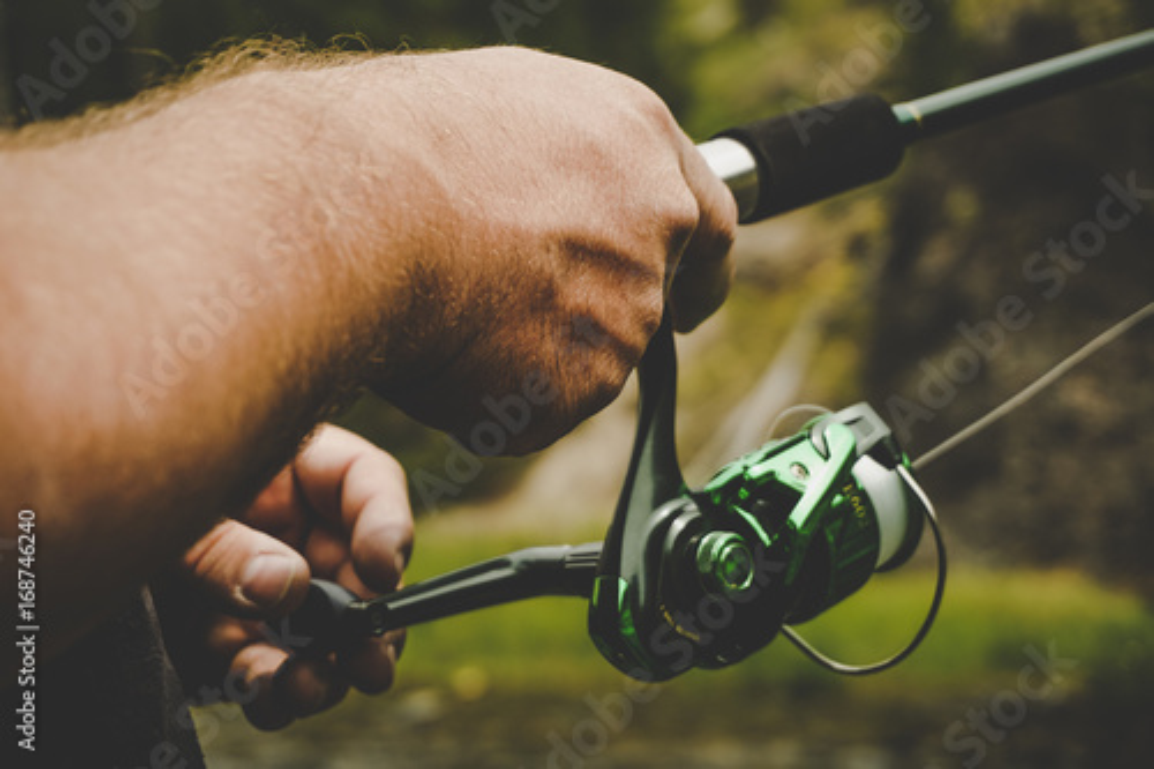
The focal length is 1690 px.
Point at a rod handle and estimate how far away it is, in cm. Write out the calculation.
Location: (811, 153)
Edge pixels: (723, 178), (903, 128)
Size in pixels = sqrt((903 - 723)^2 + (178 - 128)^2) = 187 px
Actual size: about 5.0 cm
Depth = focal length * actual size / size in pixels = 1690 * 5.0 / 187 = 45.2 cm
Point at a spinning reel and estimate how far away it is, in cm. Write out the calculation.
Location: (693, 546)
Edge pixels: (282, 638), (924, 495)
Size in pixels = sqrt((924 - 282)^2 + (638 - 495)^2) = 658 px
Actual size: about 15.0 cm
Depth = focal length * actual size / size in pixels = 1690 * 15.0 / 658 = 38.5 cm
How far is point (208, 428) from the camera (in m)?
0.287
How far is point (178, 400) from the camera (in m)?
0.283
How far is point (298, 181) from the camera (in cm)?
30.4
